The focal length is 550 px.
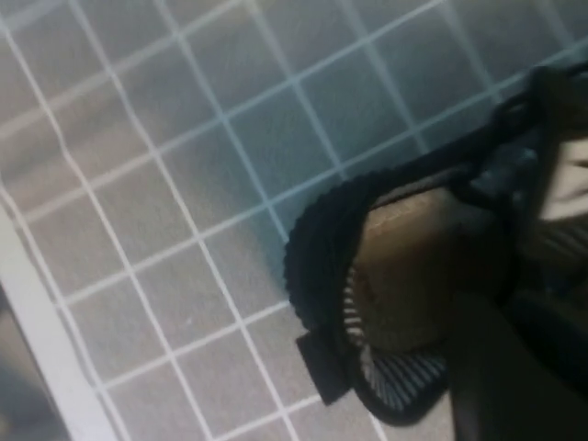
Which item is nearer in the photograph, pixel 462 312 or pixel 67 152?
pixel 462 312

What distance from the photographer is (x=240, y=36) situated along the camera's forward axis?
0.894 feet

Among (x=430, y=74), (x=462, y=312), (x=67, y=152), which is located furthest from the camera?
(x=67, y=152)

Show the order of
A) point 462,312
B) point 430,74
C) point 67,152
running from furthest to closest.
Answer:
point 67,152, point 430,74, point 462,312

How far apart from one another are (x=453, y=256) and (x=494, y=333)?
0.169 meters

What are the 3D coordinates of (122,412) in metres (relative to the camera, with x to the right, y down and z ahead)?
(-0.082, 0.094, 0.281)

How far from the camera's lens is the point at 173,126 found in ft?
0.908

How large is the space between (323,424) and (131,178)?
15.4cm

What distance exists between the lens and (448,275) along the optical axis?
248 mm

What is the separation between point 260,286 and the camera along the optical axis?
271mm

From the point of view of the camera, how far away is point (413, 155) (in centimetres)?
26.2

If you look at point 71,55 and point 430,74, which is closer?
point 430,74

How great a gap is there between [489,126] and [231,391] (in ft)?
0.568

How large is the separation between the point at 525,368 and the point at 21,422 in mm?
289

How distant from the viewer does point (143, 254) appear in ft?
0.915

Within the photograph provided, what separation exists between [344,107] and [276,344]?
0.119 m

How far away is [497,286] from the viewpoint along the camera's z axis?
9.64 inches

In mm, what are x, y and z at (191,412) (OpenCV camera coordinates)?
(-47, 92, 277)

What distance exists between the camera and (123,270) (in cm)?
28.0

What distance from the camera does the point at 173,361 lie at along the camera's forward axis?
27.7 cm

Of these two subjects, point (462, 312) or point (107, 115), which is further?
point (107, 115)

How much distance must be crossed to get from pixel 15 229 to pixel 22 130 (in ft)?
0.166

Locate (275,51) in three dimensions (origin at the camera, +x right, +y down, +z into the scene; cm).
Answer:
(-0.5, -8.5, 27.0)
